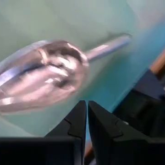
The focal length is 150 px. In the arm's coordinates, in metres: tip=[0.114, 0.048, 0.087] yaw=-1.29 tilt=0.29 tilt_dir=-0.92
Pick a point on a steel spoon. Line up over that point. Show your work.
Steel spoon: pixel (38, 73)
Going straight down, the gripper lands at: (67, 84)
Error right in the picture ≈ -0.032 m
Error up in the picture ≈ 0.015 m
Picture right, in the arm's axes = (cos(yaw), sin(yaw)) = (cos(-1.29), sin(-1.29)) = (0.277, -0.961)
Picture up, in the arm's axes = (-sin(yaw), cos(yaw)) = (0.961, 0.277)
Move = error right × picture right + error up × picture up = -0.032 × (0.277, -0.961) + 0.015 × (0.961, 0.277) = (0.006, 0.035) m
Goal = tip + move = (0.114, 0.048) + (0.006, 0.035) = (0.120, 0.083) m
Length of the move = √(0.006² + 0.035²) = 0.036 m
Lined up before the move (within 0.02 m)? 0.036 ≥ 0.02, so no
